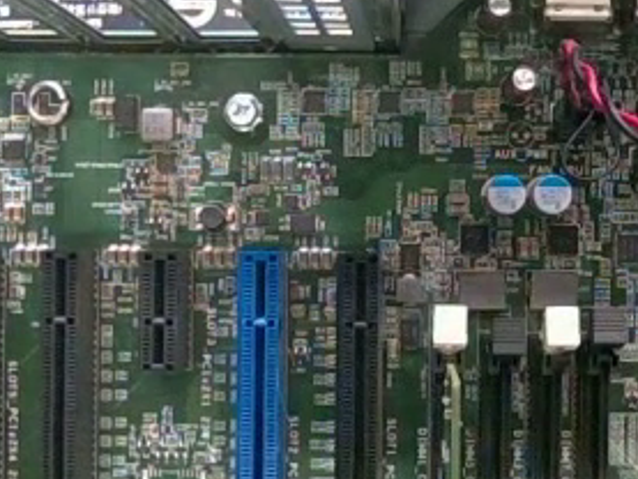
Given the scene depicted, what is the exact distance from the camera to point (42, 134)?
20.5 cm

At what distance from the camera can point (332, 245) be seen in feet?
0.650

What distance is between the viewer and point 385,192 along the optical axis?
19.7 centimetres

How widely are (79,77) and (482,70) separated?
0.088m

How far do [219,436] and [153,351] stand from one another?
2.4 centimetres

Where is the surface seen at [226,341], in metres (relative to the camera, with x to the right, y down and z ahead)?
(-0.020, 0.022, 0.200)

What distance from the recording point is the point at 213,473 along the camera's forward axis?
20.0 cm

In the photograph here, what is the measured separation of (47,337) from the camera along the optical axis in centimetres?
20.3

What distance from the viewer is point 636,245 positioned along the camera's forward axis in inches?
7.52

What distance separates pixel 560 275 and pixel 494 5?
0.058 meters

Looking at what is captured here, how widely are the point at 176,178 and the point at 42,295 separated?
3.8 centimetres

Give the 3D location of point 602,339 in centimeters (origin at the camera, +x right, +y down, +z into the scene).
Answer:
(5.5, 2.0, 17.3)

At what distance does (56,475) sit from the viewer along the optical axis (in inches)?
7.94

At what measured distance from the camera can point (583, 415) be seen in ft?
0.625

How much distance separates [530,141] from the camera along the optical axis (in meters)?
0.194

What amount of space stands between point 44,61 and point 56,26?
0.065 feet

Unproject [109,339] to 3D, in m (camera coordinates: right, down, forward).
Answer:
(-0.045, 0.022, 0.203)

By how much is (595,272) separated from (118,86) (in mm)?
112
